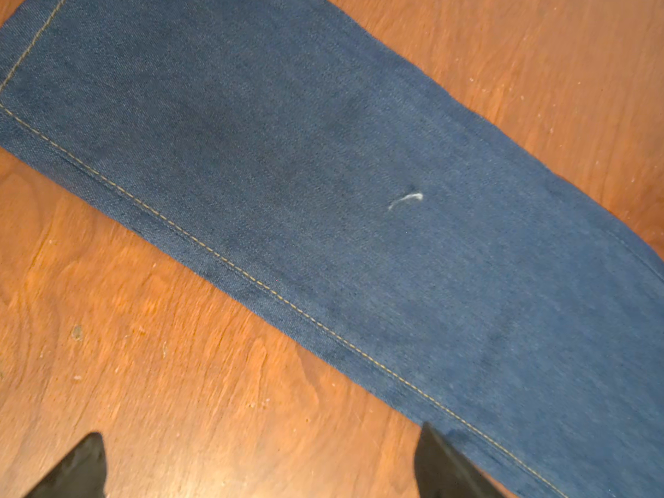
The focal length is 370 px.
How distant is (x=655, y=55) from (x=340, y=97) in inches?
10.30

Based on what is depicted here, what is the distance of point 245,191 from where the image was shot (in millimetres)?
196

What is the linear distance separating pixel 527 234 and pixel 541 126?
71 mm

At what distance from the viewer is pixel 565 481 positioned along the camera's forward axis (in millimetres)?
280

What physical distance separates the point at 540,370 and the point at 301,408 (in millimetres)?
165

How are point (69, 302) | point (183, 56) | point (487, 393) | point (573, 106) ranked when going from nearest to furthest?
point (69, 302), point (183, 56), point (487, 393), point (573, 106)

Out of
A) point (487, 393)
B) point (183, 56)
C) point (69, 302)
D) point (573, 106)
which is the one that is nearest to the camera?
point (69, 302)

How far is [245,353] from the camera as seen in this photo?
196 millimetres

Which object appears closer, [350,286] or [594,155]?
[350,286]

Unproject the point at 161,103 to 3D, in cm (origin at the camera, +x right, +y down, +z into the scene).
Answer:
(-9.1, -7.2, 17.8)

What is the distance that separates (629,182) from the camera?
30.9 cm

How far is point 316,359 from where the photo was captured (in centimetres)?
21.2

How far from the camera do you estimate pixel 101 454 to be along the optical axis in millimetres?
82

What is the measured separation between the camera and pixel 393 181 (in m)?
0.23

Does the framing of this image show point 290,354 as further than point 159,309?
Yes

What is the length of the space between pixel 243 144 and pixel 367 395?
152mm

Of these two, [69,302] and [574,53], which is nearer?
[69,302]

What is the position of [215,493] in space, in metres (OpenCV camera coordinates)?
(-0.062, 0.120, 0.189)

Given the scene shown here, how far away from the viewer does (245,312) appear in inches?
7.71

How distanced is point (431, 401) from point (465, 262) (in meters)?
0.08

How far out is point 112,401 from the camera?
16.8cm

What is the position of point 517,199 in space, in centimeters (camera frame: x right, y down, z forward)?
(11.8, -3.1, 26.8)

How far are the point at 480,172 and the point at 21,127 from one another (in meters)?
0.27
